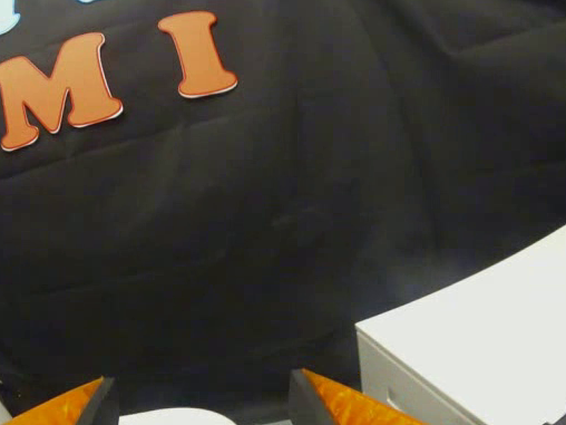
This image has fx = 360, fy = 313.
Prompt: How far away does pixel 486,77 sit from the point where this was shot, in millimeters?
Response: about 816 mm

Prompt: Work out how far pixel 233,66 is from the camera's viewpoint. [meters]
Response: about 0.973 m

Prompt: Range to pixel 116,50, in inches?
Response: about 35.0 in

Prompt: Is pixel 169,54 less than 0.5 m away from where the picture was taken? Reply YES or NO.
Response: NO

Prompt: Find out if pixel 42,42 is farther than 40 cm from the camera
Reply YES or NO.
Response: YES

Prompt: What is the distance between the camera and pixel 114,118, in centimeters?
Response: about 90.6 cm

